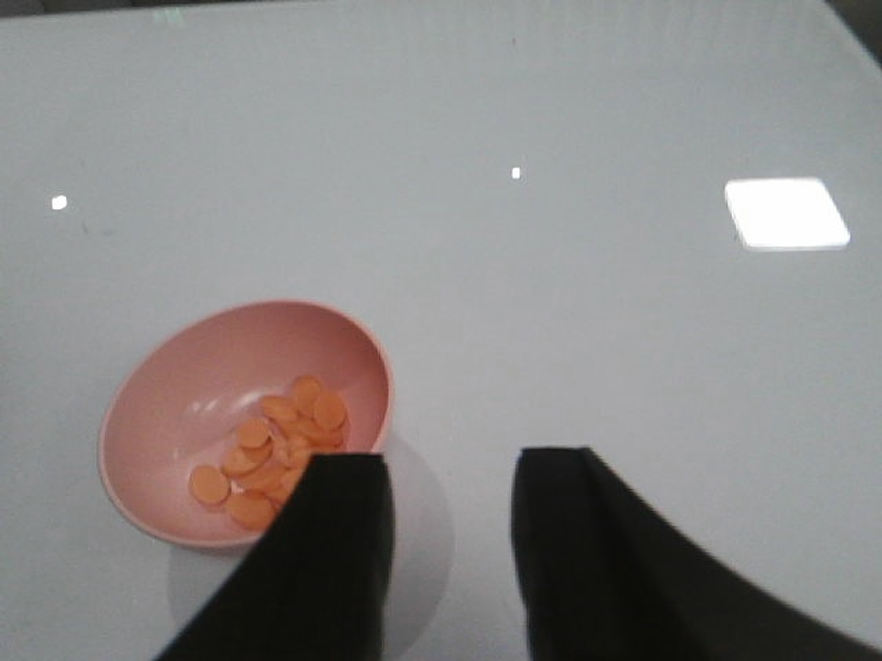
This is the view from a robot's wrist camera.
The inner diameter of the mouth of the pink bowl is 12.4 cm.
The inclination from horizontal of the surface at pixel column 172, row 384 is 72°.
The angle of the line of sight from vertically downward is 41°.
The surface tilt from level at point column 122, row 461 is 74°.
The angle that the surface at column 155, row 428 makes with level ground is 69°.
